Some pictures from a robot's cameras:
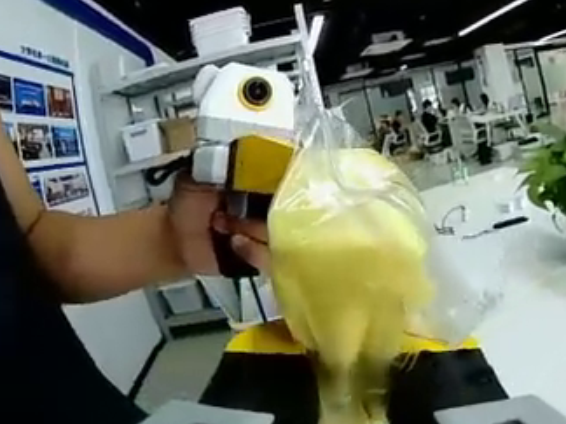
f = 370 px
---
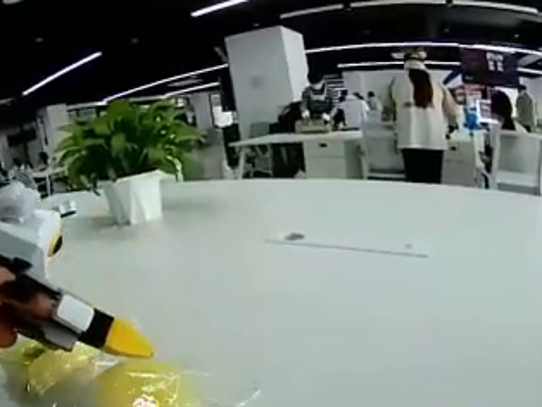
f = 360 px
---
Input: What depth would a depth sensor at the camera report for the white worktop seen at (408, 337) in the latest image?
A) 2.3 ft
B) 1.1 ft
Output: B)
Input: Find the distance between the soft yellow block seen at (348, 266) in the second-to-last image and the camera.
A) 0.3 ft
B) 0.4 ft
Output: A)
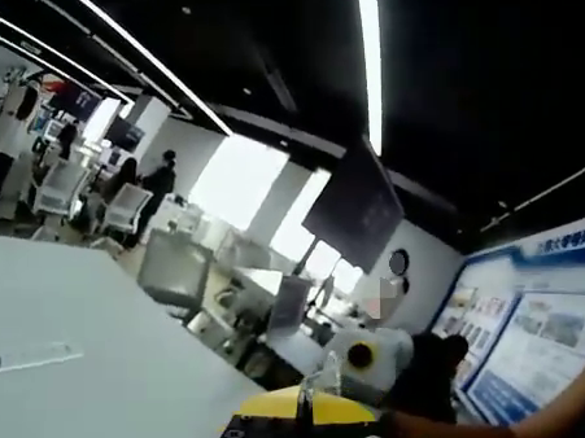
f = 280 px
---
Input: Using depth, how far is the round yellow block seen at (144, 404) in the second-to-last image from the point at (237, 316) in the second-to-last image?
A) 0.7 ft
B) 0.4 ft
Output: A)
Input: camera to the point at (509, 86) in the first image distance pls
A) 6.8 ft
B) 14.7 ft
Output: B)
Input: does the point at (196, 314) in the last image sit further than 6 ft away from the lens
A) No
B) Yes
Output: A)
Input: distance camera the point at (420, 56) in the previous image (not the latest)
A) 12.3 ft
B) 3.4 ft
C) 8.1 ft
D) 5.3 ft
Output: C)
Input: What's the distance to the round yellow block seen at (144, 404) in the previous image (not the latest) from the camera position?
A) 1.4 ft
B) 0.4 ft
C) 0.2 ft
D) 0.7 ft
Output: D)
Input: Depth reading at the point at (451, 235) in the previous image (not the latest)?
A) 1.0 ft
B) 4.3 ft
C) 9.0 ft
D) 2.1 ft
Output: D)
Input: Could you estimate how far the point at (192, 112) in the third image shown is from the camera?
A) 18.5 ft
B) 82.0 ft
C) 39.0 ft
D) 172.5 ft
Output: A)
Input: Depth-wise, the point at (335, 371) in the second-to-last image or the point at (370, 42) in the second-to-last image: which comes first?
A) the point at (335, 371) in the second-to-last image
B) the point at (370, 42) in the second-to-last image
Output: A)
